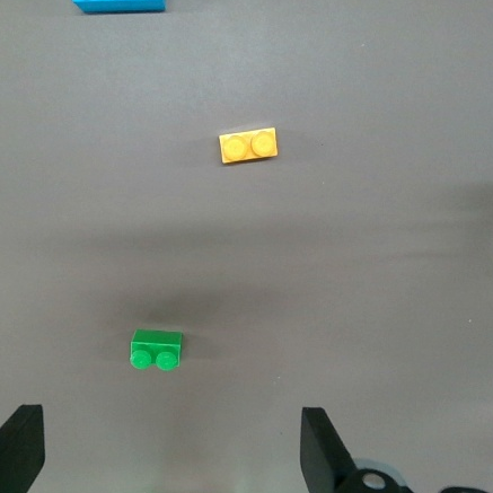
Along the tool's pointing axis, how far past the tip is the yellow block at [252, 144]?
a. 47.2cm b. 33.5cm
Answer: b
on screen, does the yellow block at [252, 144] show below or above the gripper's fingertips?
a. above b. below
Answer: a
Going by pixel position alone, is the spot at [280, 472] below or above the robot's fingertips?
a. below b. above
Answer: a
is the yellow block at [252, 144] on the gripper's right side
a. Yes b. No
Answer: a
